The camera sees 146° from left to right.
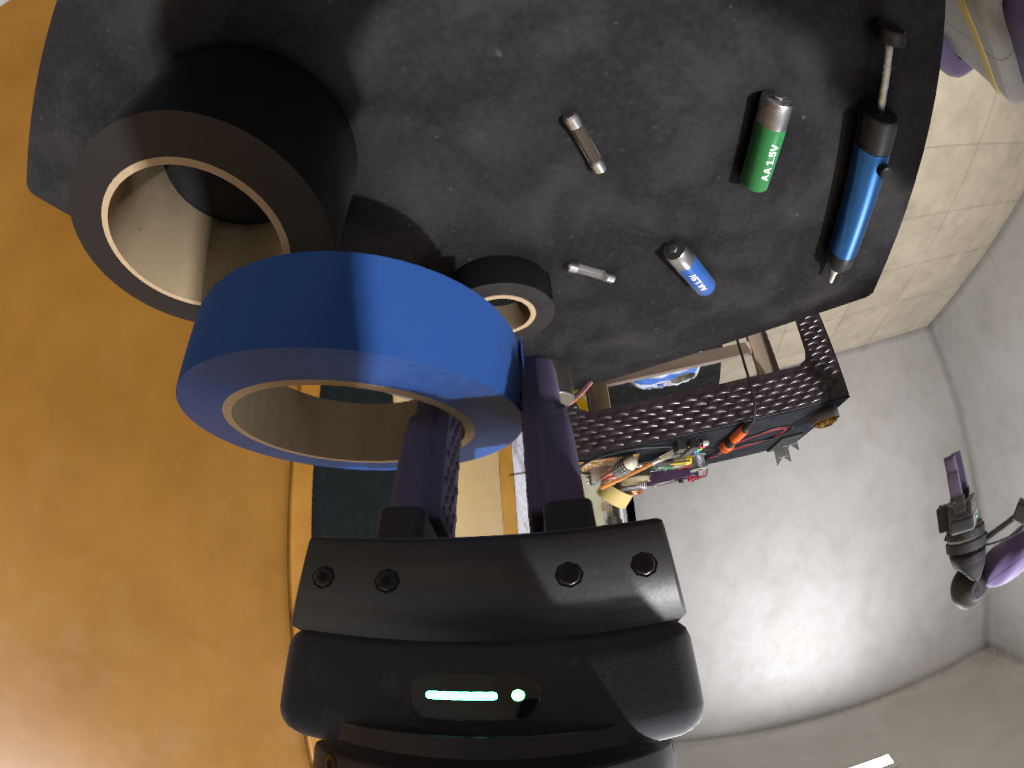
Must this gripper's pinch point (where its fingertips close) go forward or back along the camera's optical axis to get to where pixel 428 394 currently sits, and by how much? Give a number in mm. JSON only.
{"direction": "back", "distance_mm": 35}

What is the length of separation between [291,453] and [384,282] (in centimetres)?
9.7

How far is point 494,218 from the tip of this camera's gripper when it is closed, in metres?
0.092

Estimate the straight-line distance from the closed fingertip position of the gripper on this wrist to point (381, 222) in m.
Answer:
0.103

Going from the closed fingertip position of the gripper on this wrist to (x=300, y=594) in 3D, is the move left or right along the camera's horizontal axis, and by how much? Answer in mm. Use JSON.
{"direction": "left", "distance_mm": 32}

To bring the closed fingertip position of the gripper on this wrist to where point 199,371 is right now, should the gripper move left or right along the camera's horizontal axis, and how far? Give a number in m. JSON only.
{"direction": "left", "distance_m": 0.066}

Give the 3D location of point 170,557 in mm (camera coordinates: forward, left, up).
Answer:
(172, 217, -110)

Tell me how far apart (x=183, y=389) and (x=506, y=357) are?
0.090m

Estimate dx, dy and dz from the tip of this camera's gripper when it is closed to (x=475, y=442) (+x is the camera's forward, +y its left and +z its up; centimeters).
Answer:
(0.6, 0.5, -2.2)

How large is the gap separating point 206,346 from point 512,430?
9.1 cm

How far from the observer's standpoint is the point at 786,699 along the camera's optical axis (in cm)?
152.6

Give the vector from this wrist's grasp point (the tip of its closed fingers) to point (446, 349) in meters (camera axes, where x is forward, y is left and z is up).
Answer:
(-0.045, 0.007, 0.006)

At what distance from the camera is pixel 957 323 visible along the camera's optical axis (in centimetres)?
140.7

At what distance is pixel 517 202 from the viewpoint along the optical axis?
171mm

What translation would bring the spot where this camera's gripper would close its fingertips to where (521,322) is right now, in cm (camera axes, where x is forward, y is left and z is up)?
(10.8, -1.3, 3.5)

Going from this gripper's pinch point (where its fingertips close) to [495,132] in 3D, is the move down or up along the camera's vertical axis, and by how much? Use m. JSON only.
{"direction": "up", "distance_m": 0.096}

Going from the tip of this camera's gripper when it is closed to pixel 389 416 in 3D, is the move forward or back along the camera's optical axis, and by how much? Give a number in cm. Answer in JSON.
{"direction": "forward", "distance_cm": 3.2}

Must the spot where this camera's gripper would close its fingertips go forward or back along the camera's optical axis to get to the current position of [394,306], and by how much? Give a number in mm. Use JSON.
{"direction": "back", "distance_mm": 49}

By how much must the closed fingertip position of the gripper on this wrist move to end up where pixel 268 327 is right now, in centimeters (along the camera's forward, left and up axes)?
(-6.0, 4.2, 1.0)

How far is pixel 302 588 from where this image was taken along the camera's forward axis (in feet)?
0.198
